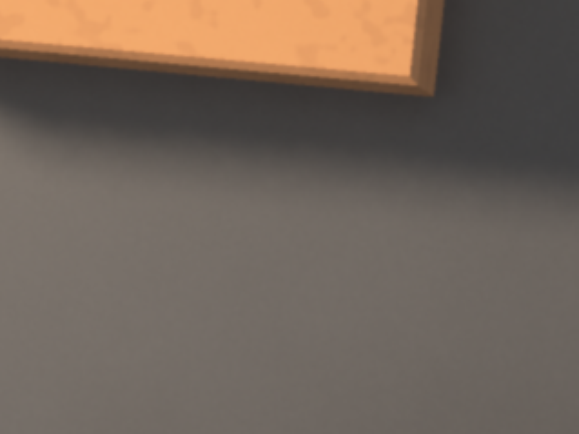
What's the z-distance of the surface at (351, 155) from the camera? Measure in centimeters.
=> 14 centimetres.
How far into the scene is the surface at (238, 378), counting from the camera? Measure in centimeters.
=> 14 centimetres.
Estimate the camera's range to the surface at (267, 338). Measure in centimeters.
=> 14 centimetres.
